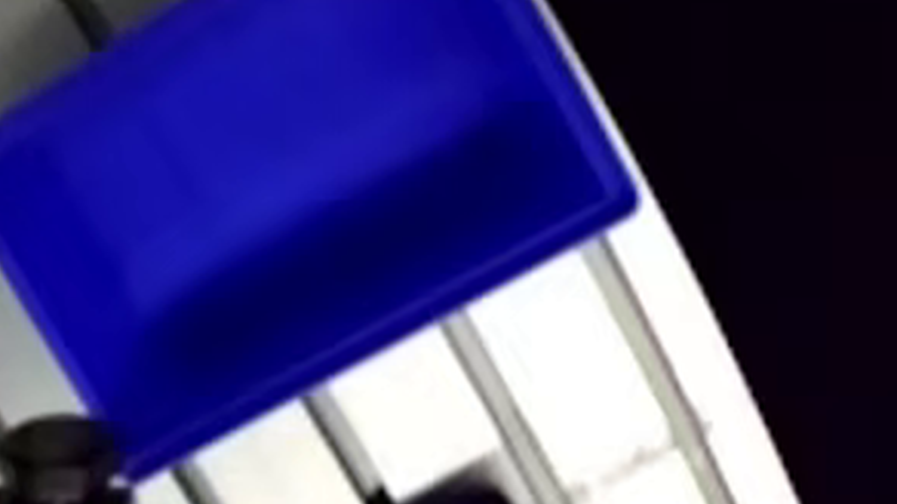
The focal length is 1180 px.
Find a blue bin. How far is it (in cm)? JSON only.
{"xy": [317, 158], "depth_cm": 35.3}
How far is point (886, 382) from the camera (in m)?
1.230
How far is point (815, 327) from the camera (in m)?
1.223
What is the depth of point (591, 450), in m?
0.371
